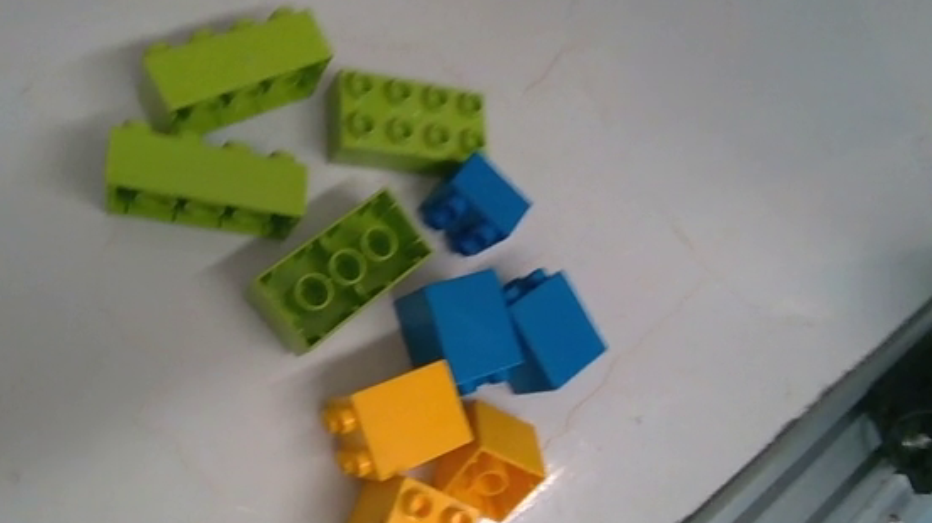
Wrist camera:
Q: From this camera angle, which side of the small blue brick at pixel (476, 206) should you avoid searching to find the long green lego at pixel (331, 277): left or right?
A: Right
Q: Asked which side of the small blue brick at pixel (476, 206) the green brick at pixel (215, 80) is on, which answer would be the truth, left or right?
A: Left
Q: If you guide a person sharing the camera's view toward the green brick at pixel (215, 80) by clock directions, with 12 straight ahead, is it closer to 3 o'clock or 9 o'clock?
A: 9 o'clock
